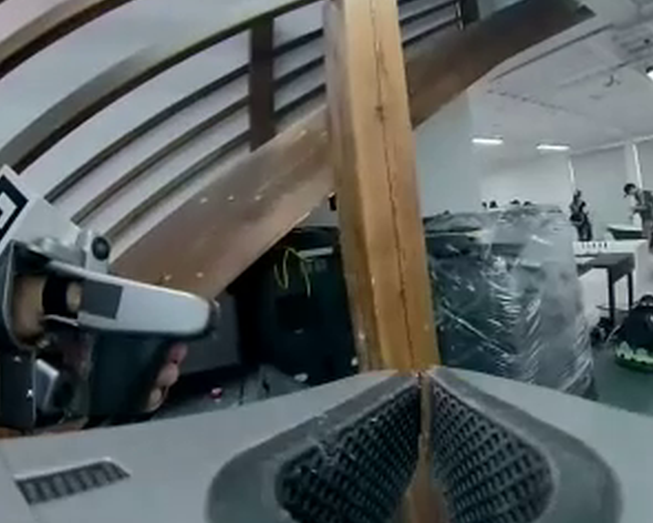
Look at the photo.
How far is point x=266, y=43 from where the picture was taken? Reply in plain English. Close to 205.8 cm.
Looking at this photo, what's the depth of the wooden post near x=375, y=120? Reply in plain English. It's about 70.5 cm away.
For this photo, is point x=164, y=218 or point x=173, y=167 closer to the camera? Reply in plain English. That's point x=164, y=218.
dist point x=202, y=309 to the wooden post near x=375, y=120? Reply in plain English. approx 63.0 cm
